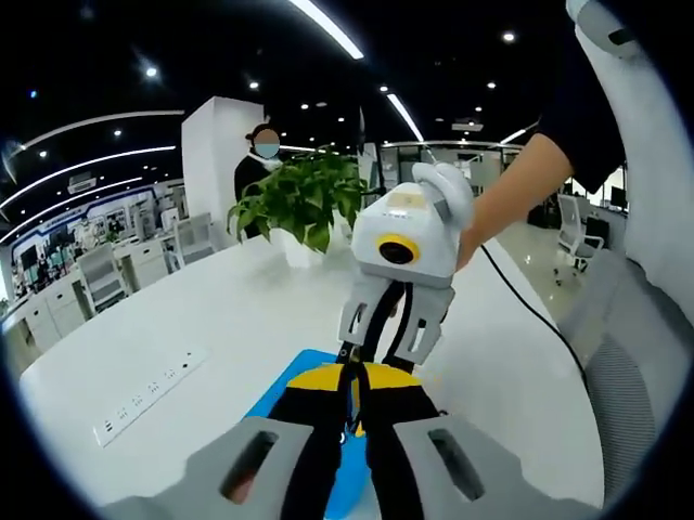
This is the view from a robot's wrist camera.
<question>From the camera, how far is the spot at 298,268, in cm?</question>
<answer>66.6 cm</answer>
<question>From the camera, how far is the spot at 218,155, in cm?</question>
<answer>251.3 cm</answer>
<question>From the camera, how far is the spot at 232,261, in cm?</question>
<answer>78.8 cm</answer>
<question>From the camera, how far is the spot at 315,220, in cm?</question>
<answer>56.2 cm</answer>
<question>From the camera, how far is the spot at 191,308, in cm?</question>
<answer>46.0 cm</answer>
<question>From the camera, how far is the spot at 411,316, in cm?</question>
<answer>16.2 cm</answer>
